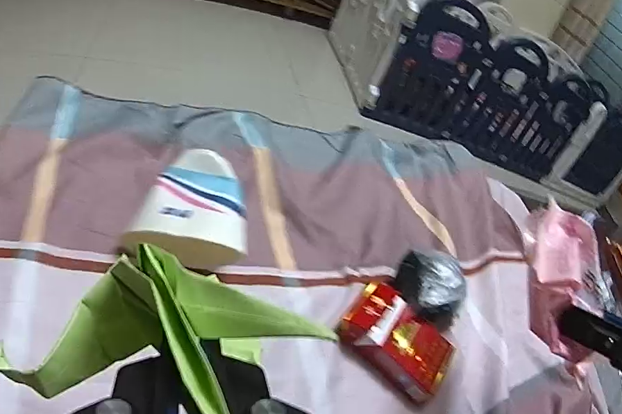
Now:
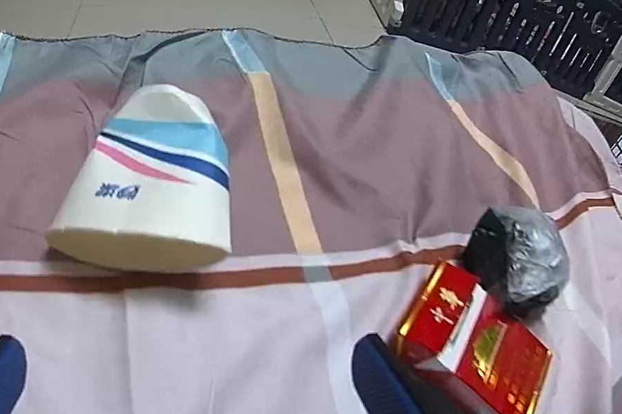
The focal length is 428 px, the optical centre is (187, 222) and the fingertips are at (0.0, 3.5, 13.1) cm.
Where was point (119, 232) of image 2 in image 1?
[179, 236]
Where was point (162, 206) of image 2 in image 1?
[207, 224]
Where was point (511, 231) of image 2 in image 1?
[424, 264]
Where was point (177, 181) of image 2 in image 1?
[215, 211]
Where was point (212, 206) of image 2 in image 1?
[237, 228]
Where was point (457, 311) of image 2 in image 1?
[382, 309]
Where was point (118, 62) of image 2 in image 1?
[163, 125]
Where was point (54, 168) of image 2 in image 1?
[117, 194]
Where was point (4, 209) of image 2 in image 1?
[81, 217]
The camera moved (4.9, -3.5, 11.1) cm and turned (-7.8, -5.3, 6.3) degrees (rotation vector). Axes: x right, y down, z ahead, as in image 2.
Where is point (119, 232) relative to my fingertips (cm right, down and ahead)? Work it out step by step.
Match in image 1: (179, 236)
Lens distortion: small
Corrected for the turn = (179, 236) rotated by (7.8, 5.3, -6.3) degrees = (217, 176)
Shift in x = 217 - 119 = 98 px
Pixels from centre = 217 - 187 = 30 px
Depth = (focal length * move right - pixels from centre * move ahead) / shift = (428 * 4.9 - 30 * 11.1) / 98 = (2097.2 - 333) / 98 = 1764.2 / 98 = 18.0 cm
Right of the camera = (x - centre x) * depth / focal length = (119 - 187) * 18.0 / 428 = -2.9 cm
Down from the camera = (y - centre y) * depth / focal length = (232 - 222) * 18.0 / 428 = 0.4 cm
From the fingertips = (right, down, depth) - fingertips = (-2.9, 0.4, 18.0) - (0.0, 3.5, 13.1) = (-2.9, -3.1, 4.9) cm
Between the fingers? no
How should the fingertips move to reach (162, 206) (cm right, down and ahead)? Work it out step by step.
Match in image 1: (207, 224)
Lens distortion: small
Corrected for the turn = (207, 224) rotated by (7.8, 5.3, -6.3) degrees = (244, 161)
Shift in x = 244 - 162 = 82 px
Pixels from centre = 244 - 187 = 57 px
Depth = (focal length * move right - pixels from centre * move ahead) / shift = (428 * 4.9 - 57 * 11.1) / 82 = (2097.2 - 632.7) / 82 = 1464.5 / 82 = 17.9 cm
Right of the camera = (x - centre x) * depth / focal length = (162 - 187) * 17.9 / 428 = -1.0 cm
Down from the camera = (y - centre y) * depth / focal length = (206 - 222) * 17.9 / 428 = -0.7 cm
From the fingertips = (right, down, depth) - fingertips = (-1.0, -0.7, 17.9) - (0.0, 3.5, 13.1) = (-1.0, -4.2, 4.8) cm
Between the fingers? no
